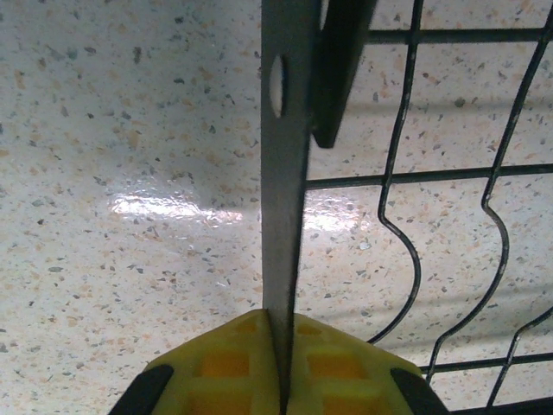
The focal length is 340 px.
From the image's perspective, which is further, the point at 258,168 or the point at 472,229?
the point at 472,229

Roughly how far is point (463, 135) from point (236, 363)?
4.25 inches

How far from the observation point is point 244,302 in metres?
0.142

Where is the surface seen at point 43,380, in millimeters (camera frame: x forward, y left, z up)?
(146, 102, -76)

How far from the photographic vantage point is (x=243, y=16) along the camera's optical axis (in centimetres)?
9.3

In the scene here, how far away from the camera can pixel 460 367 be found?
188 millimetres

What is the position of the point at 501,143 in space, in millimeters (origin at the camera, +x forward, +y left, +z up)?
(124, -84, 24)

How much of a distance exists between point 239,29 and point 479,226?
0.122m

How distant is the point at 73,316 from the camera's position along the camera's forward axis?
133mm

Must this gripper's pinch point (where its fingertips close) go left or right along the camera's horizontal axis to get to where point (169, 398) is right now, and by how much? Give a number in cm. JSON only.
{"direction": "left", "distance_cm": 1.9}

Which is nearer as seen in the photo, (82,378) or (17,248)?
(17,248)

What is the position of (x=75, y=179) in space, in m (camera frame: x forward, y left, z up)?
(0.107, 0.065, 0.009)

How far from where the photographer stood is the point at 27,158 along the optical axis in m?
0.102

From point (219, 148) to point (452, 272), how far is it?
118mm

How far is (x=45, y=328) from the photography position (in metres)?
0.133

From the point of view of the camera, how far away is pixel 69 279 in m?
0.124

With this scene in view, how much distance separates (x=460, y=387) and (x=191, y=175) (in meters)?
0.201

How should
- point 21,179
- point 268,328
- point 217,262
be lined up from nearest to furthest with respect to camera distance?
point 268,328, point 21,179, point 217,262

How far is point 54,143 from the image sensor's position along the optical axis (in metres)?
0.101

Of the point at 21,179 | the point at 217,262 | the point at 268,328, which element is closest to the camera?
the point at 268,328

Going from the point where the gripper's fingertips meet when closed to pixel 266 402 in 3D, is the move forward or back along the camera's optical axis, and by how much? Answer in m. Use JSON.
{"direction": "back", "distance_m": 0.040}

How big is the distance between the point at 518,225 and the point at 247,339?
0.133 meters

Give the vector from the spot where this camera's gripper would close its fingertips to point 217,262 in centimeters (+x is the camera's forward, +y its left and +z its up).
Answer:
(3.7, 2.4, 1.3)

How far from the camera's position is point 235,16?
3.64 inches

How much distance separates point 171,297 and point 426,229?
108 mm

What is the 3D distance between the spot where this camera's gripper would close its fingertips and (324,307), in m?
0.062
